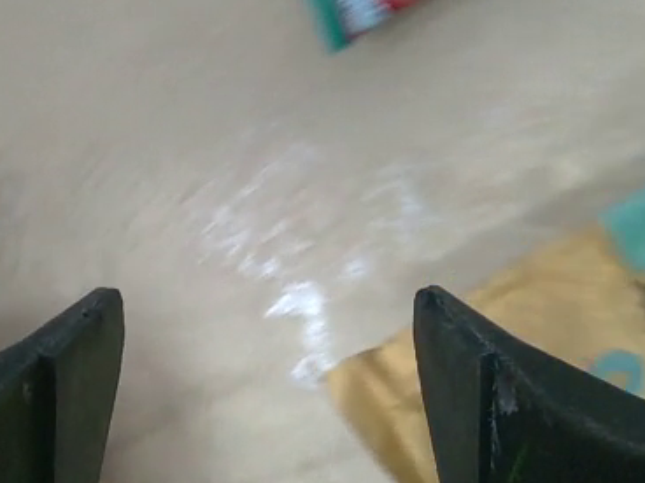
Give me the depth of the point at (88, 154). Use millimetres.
It's about 410 mm away.
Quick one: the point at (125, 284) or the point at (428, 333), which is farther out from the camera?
Looks like the point at (125, 284).
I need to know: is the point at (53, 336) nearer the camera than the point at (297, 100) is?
Yes
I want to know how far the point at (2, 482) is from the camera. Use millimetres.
Its depth is about 82 mm.
